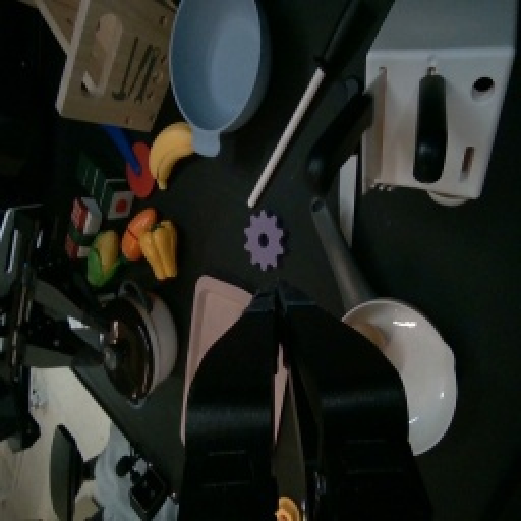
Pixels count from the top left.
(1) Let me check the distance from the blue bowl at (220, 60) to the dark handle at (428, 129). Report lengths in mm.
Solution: My estimate is 287 millimetres.
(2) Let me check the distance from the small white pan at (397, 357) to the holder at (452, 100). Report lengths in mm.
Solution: My estimate is 202 millimetres.
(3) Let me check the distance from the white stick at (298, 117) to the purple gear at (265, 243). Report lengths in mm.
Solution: My estimate is 111 millimetres.
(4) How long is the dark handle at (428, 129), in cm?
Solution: Looks like 5.0 centimetres.
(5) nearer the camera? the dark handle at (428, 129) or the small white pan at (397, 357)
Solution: It's the dark handle.
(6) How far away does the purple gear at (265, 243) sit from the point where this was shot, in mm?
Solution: Its depth is about 374 millimetres.
